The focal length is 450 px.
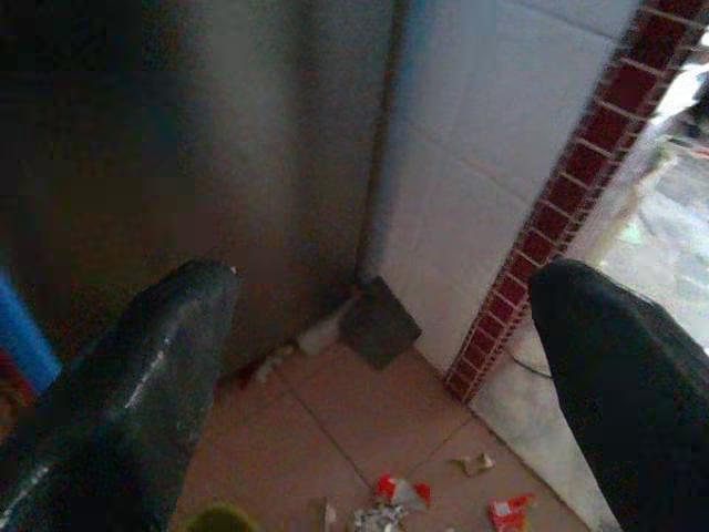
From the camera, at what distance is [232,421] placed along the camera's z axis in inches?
34.92

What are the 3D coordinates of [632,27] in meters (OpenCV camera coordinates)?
(0.307, -0.260, 0.494)

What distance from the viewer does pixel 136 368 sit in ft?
0.205

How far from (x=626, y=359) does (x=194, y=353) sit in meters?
0.071

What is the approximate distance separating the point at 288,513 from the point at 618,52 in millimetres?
861

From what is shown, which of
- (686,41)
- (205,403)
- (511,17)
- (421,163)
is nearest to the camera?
(205,403)

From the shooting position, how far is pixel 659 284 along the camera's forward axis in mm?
1303

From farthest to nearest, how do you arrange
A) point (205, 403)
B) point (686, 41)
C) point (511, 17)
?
point (511, 17), point (686, 41), point (205, 403)

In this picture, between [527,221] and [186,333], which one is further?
[527,221]

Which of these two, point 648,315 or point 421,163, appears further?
point 421,163

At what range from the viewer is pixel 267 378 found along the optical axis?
3.140 feet

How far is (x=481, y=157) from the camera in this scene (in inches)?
28.06

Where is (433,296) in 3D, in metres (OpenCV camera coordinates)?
(0.160, 0.074, 0.929)

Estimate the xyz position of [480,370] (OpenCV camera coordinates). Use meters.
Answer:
(0.247, 0.220, 0.890)

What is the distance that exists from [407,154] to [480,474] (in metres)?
0.640

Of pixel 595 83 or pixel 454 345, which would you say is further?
pixel 454 345

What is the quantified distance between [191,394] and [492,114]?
68.1cm

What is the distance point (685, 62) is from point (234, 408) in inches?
35.39

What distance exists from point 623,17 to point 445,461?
0.786 metres

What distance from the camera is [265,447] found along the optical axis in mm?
863

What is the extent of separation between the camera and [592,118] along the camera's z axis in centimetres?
55.8

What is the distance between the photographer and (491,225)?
747 mm

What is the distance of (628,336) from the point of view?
0.071 meters
